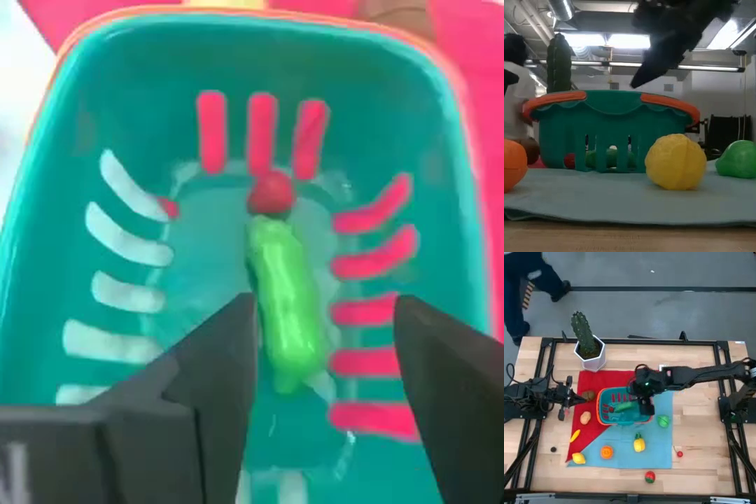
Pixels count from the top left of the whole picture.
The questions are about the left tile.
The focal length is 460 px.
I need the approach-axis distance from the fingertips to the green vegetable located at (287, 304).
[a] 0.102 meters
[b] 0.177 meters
a
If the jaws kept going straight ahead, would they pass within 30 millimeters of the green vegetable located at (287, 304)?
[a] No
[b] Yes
a
